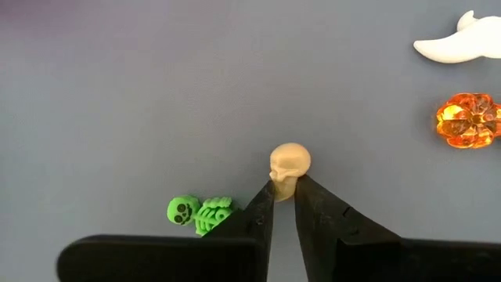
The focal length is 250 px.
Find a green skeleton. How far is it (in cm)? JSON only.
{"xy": [199, 215], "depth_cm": 10.2}
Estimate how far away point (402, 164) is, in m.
0.113
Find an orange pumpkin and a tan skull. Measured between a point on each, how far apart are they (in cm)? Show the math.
Orange pumpkin: at (468, 120), depth ~ 10.2 cm
Tan skull: at (290, 163), depth ~ 9.9 cm
Gap across the image ~ 7.6 cm
Depth gap = 10.2 - 9.9 = 0.3 cm
Total distance = sqrt(gap across the image**2 + depth gap**2) = sqrt(7.6**2 + 0.3**2) = 7.6 cm
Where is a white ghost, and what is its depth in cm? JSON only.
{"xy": [459, 45], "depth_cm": 10.5}
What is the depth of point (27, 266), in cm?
11.5
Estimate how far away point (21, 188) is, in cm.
11.6
